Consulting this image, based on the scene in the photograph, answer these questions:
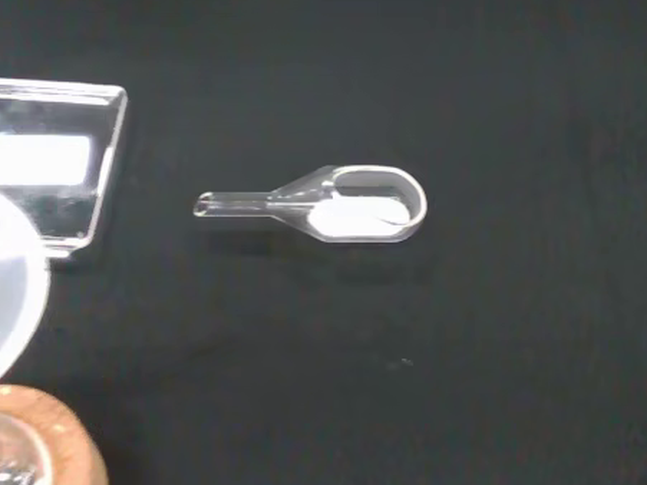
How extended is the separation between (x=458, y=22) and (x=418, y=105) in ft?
0.214

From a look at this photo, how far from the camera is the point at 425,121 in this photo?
451 millimetres

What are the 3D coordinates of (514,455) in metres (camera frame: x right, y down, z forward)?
(0.078, 0.087, 0.361)

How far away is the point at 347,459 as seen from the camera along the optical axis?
0.360 m

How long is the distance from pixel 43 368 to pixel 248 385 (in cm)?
8.8

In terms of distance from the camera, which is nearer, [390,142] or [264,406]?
[264,406]

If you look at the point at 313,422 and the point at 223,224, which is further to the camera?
the point at 223,224

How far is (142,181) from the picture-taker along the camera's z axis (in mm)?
430

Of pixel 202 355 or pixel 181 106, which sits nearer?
pixel 202 355

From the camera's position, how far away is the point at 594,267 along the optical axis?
40.6 cm

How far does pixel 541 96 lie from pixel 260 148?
151mm

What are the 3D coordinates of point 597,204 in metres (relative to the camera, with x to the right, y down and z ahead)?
(0.133, -0.019, 0.425)

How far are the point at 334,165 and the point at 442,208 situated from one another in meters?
0.057

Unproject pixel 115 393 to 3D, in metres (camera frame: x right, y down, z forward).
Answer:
(-0.088, 0.064, 0.375)

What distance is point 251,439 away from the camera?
36.4 cm

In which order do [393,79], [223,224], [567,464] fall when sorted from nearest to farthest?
[567,464] < [223,224] < [393,79]

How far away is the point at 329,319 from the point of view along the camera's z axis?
1.287 feet

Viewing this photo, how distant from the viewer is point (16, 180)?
43.0 cm

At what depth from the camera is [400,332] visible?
38.9 centimetres

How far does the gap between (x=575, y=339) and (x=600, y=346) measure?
0.035 ft

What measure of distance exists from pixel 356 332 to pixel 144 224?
11.4cm

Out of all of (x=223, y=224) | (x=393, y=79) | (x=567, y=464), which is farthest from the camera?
(x=393, y=79)

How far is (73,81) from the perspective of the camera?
0.463m
